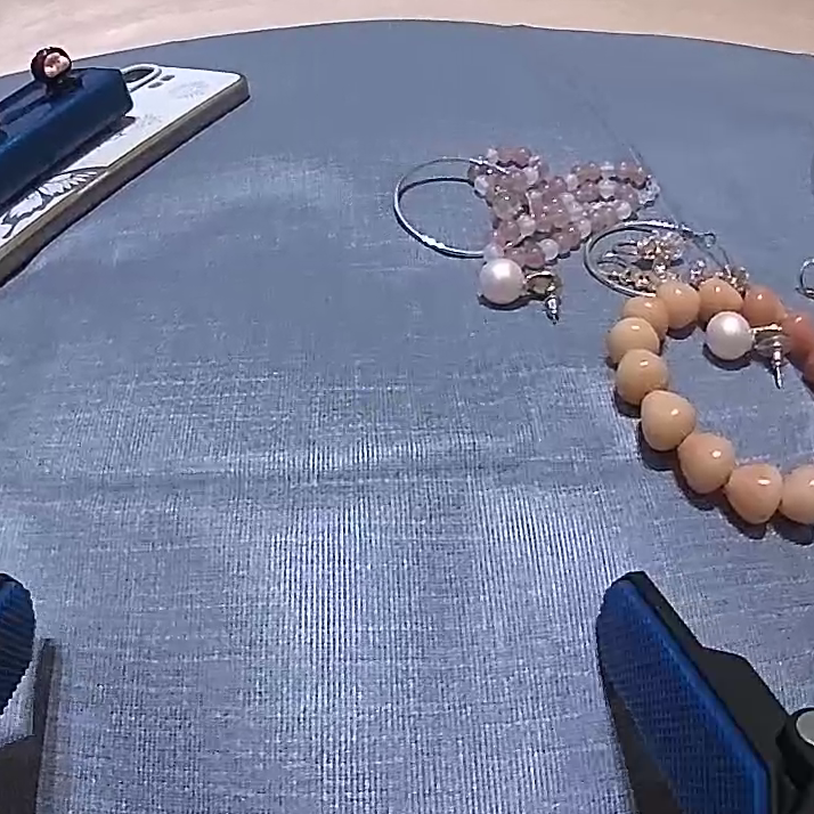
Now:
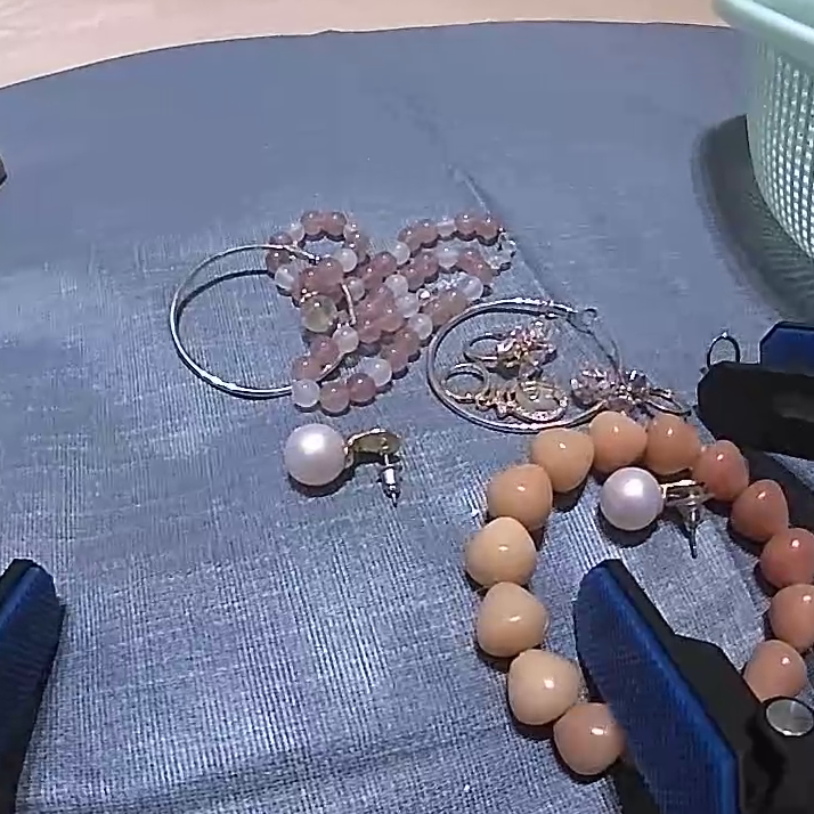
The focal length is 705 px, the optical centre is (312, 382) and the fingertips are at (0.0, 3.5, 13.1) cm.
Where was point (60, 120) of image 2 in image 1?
[293, 63]
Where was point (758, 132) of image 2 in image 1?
out of view
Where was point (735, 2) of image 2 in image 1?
out of view
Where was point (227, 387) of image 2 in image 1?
[434, 245]
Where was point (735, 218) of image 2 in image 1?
out of view
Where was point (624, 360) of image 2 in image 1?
[733, 270]
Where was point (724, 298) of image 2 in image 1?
out of view
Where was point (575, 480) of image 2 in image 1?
[686, 319]
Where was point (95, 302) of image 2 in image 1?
[331, 182]
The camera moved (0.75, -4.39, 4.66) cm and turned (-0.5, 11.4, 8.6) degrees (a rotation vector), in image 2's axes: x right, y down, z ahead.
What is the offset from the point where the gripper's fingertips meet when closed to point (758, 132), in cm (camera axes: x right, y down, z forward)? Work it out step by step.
In image 1: out of view, so can't triangulate
Depth by eye ≈ 18.7 cm
Right of the camera ≈ 14.7 cm
Down from the camera ≈ -8.2 cm
Offset = (right, down, depth) - fingertips = (14.7, -8.2, 18.7) - (0.0, 3.5, 13.1) = (14.7, -11.7, 5.6) cm
If I closed now, would that point be between the fingertips? no
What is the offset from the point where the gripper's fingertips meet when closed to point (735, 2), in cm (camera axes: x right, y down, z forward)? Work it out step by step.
In image 1: out of view, so can't triangulate
Depth by eye ≈ 15.8 cm
Right of the camera ≈ 12.5 cm
Down from the camera ≈ -11.2 cm
Offset = (right, down, depth) - fingertips = (12.5, -11.2, 15.8) - (0.0, 3.5, 13.1) = (12.5, -14.7, 2.7) cm
If I closed now, would that point be between the fingertips? no
